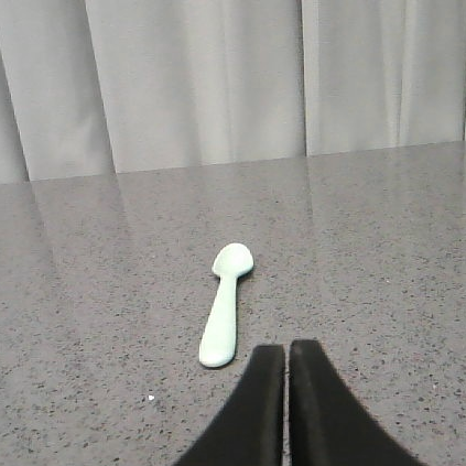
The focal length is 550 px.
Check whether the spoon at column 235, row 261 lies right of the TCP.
no
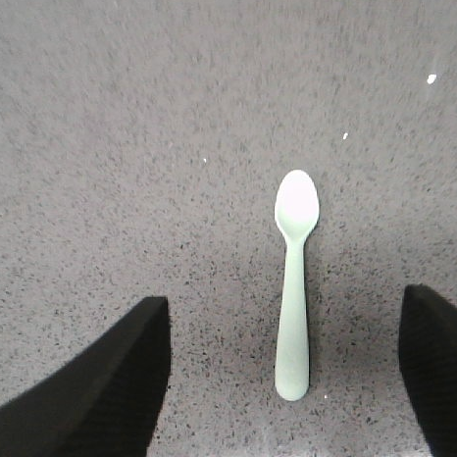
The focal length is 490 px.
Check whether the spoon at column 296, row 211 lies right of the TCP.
yes
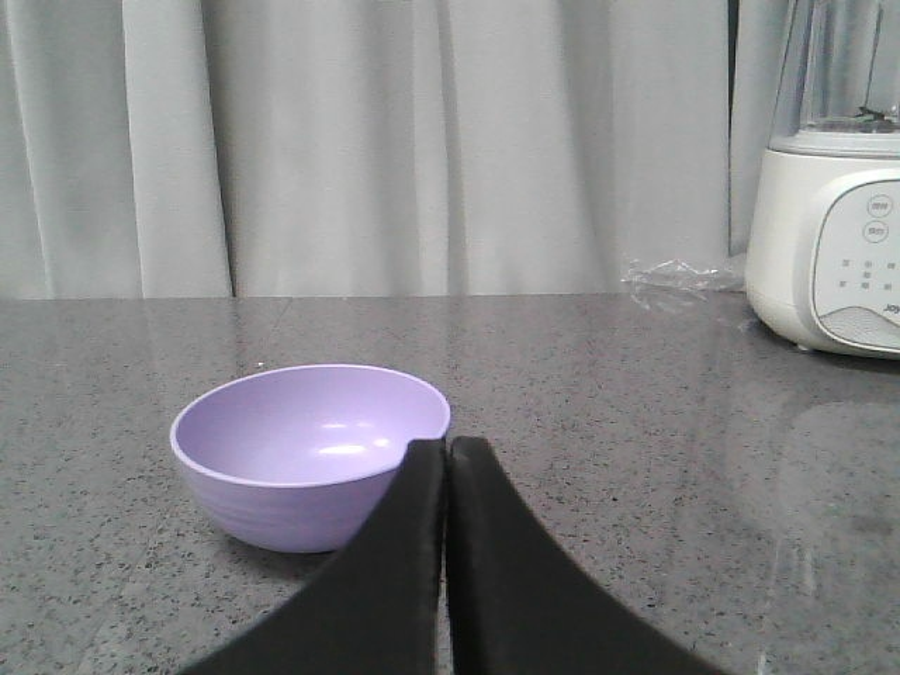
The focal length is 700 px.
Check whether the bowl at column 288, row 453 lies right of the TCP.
no
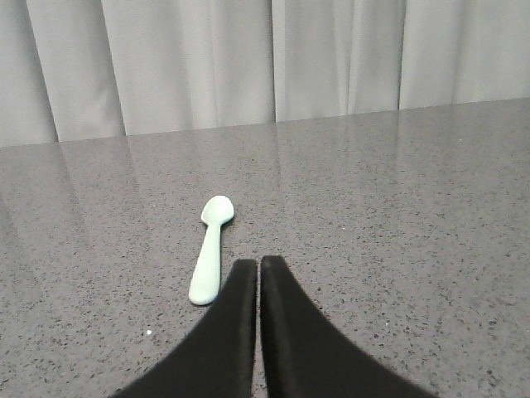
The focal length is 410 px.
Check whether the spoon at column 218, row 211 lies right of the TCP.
no
